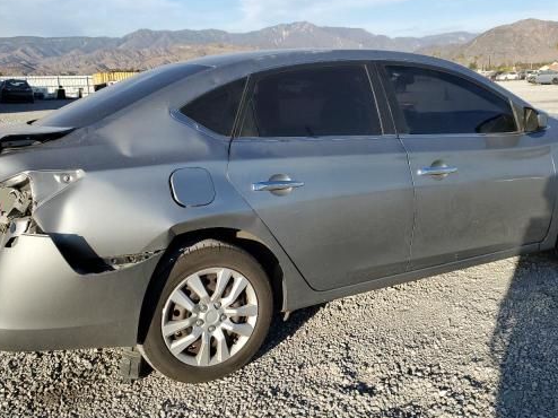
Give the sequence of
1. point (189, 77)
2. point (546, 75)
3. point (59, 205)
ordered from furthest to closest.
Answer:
point (546, 75) → point (189, 77) → point (59, 205)

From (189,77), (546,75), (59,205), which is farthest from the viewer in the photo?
(546,75)

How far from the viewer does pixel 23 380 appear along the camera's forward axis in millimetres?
3009

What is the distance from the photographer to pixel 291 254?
2982 mm

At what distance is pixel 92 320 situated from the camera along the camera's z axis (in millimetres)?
2588

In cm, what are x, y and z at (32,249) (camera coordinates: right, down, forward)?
(-107, 17, 243)

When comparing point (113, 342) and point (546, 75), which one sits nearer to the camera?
point (113, 342)

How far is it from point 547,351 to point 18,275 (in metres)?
2.77

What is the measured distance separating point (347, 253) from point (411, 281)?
0.89 metres

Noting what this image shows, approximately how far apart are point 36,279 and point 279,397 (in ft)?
4.21

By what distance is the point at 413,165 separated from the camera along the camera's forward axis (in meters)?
3.29

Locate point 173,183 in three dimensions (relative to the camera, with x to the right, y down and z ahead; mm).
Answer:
(-504, -122, 2650)

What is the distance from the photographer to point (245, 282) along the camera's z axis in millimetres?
2890

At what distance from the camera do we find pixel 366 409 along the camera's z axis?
2.64 meters

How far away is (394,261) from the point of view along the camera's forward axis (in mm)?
3351

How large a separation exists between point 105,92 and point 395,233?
6.33 ft

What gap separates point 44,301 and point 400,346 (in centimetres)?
194

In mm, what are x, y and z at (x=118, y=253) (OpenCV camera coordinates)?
(-738, 204, 2559)

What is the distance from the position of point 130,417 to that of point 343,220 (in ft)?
4.83

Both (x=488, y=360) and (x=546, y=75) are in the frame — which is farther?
(x=546, y=75)

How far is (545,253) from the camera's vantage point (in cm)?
456

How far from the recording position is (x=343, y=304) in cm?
382

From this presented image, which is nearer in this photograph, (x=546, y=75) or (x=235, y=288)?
(x=235, y=288)
